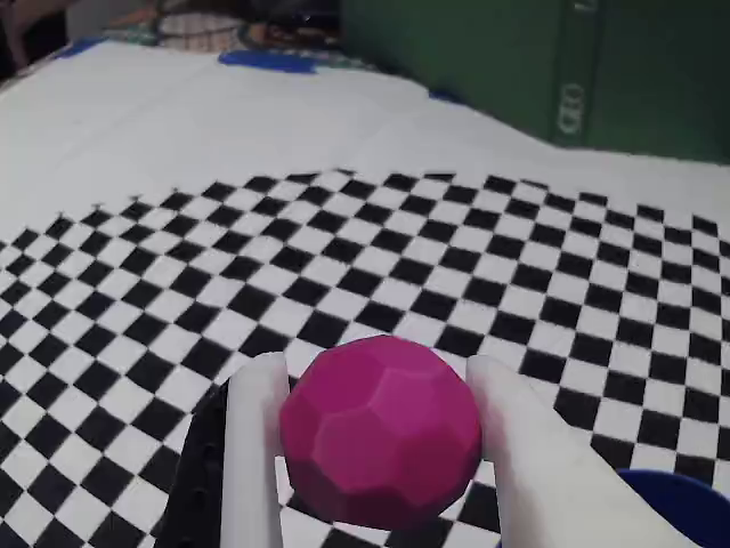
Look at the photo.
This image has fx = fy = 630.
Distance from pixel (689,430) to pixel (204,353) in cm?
22 centimeters
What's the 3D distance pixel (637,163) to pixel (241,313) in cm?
31 centimeters
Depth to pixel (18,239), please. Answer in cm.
33 centimeters
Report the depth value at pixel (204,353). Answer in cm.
27 centimeters
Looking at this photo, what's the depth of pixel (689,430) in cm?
25 centimeters
